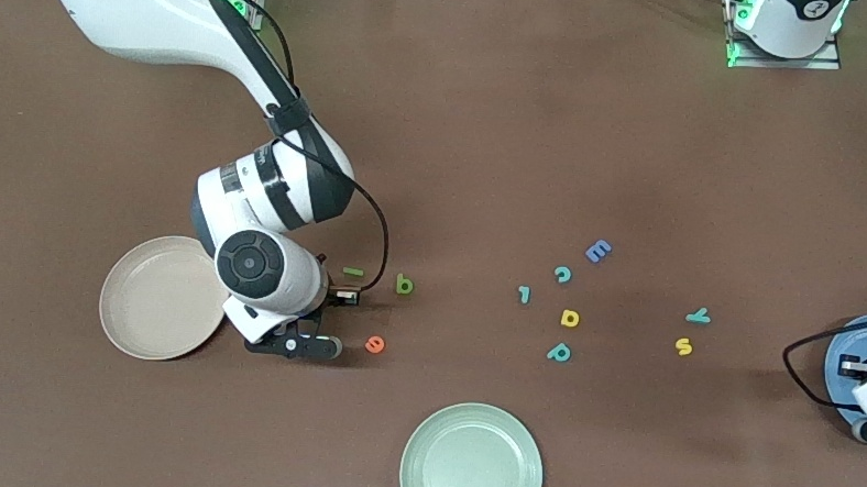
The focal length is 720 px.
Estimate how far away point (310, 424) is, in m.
1.056
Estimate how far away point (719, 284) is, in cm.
112.4
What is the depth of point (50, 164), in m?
1.194
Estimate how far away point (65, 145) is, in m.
1.209
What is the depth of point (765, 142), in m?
1.205
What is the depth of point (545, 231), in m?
1.161
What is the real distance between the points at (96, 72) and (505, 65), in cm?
71.5
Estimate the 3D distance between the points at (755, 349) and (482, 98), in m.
0.606
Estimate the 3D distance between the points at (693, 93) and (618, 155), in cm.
18.5
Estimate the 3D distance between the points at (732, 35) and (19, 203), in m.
1.248
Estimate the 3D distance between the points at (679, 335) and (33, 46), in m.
1.216
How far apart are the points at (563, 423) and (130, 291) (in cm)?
70.1
